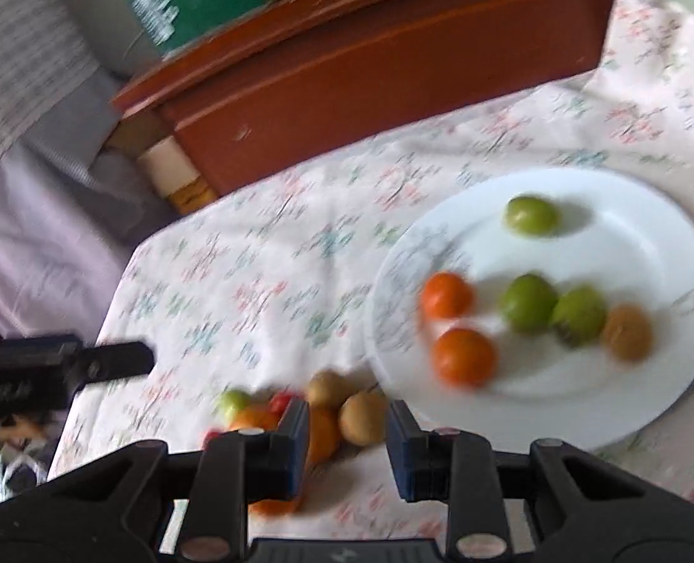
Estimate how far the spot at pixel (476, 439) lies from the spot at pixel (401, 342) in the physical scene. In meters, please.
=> 0.172m.
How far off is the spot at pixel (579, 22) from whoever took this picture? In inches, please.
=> 12.7in.
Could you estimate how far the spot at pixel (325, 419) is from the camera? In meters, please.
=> 0.238m.
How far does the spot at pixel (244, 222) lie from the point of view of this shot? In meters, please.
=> 0.450m.
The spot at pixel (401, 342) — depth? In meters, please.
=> 0.265m.
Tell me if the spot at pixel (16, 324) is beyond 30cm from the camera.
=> Yes.
